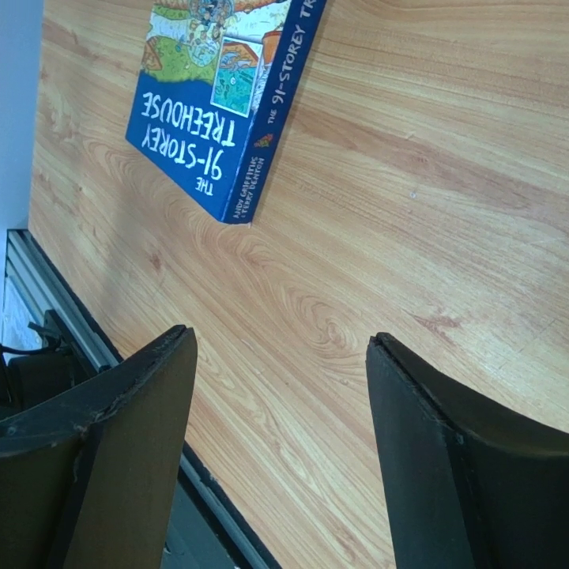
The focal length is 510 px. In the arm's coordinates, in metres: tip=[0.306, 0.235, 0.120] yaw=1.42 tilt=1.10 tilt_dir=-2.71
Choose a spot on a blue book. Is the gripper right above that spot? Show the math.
Blue book: pixel (227, 48)
Spot straight below the gripper: (460, 314)
Offset right in the image ~ -0.126 m
Offset up in the image ~ 0.145 m
Image right, in the arm's axes = (cos(yaw), sin(yaw)) = (cos(1.42), sin(1.42)) = (0.150, 0.989)
Image up, in the arm's axes = (-sin(yaw), cos(yaw)) = (-0.989, 0.150)
Move = offset right * image right + offset up * image up = -0.126 * (0.150, 0.989) + 0.145 * (-0.989, 0.150) = (-0.162, -0.103) m
Target = tip + move = (0.306, 0.235) + (-0.162, -0.103) = (0.144, 0.132) m
Distance to move = sqrt((-0.162)**2 + (-0.103)**2) = 0.192 m
Lined up (within 0.02 m)? 0.192 >= 0.02, so no
